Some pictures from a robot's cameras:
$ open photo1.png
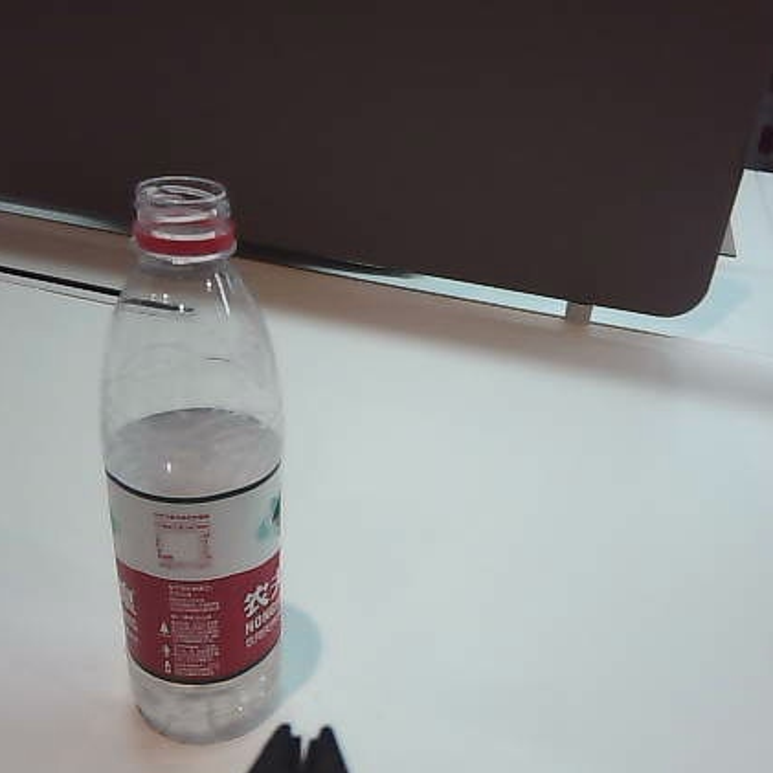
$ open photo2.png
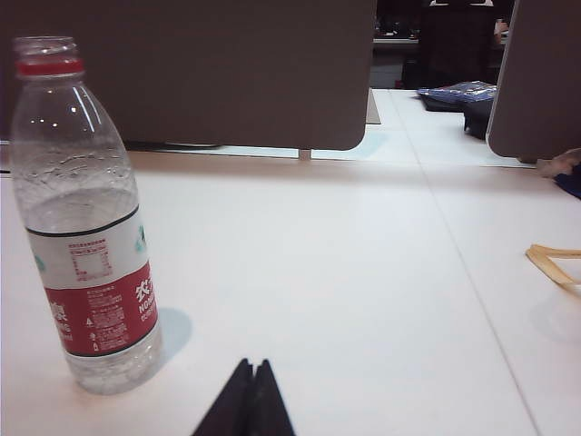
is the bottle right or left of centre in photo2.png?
left
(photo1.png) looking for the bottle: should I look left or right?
left
